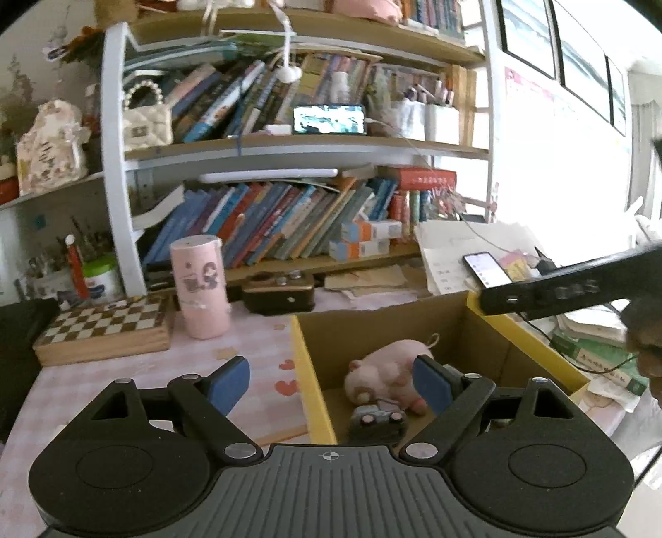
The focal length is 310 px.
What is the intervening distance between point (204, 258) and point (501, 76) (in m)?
1.38

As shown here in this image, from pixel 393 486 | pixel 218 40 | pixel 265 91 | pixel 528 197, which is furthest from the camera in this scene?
pixel 528 197

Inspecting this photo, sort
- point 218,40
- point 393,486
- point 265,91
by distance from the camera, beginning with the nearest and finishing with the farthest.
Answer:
point 393,486, point 218,40, point 265,91

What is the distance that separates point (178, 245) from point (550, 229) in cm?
172.7

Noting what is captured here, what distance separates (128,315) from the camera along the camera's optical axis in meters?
0.47

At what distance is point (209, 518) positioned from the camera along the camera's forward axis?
0.127 ft

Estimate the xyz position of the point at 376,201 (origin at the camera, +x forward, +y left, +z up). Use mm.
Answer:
(770, -111, 215)

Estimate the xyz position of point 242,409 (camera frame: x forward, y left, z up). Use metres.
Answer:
(0.350, 0.112, -0.153)

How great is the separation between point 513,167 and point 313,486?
151.8 centimetres

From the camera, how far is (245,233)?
671 mm

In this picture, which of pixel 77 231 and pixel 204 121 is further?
pixel 77 231

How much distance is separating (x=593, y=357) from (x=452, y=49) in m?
0.79

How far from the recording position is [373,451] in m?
0.06

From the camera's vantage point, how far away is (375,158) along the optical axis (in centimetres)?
84.3

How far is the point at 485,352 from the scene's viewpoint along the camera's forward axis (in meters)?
0.35

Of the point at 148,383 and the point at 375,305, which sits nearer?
the point at 148,383

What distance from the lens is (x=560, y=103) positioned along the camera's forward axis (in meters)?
1.17

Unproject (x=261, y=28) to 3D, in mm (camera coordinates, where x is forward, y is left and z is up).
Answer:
(475, 152, 545)

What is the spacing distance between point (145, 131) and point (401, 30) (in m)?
0.61

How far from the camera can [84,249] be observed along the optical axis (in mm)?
594

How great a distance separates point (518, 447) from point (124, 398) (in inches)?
4.29

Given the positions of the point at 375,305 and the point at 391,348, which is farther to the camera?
the point at 375,305

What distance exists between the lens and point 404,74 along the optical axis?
613 millimetres
